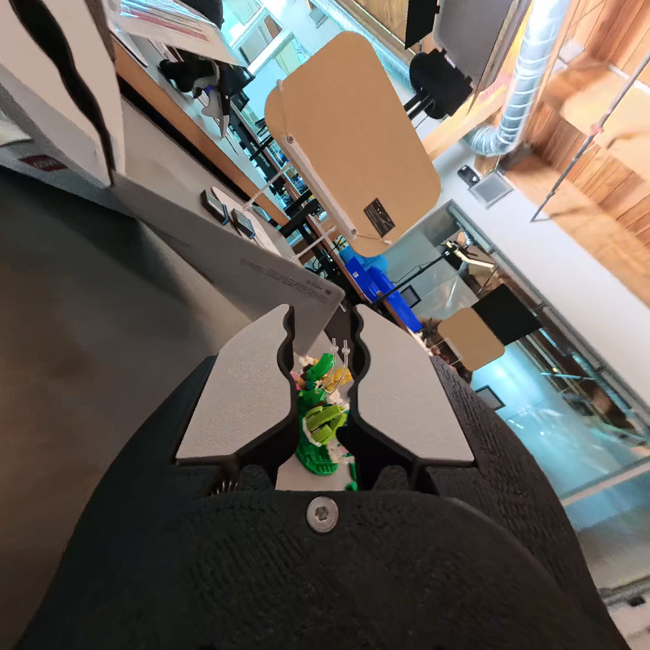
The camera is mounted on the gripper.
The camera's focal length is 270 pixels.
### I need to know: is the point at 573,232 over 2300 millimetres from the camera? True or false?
true

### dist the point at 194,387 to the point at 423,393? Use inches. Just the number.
2.7

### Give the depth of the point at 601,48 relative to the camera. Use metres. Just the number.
2.257

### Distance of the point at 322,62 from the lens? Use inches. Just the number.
18.3

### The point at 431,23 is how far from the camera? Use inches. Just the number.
26.0

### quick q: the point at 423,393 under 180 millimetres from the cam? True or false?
true

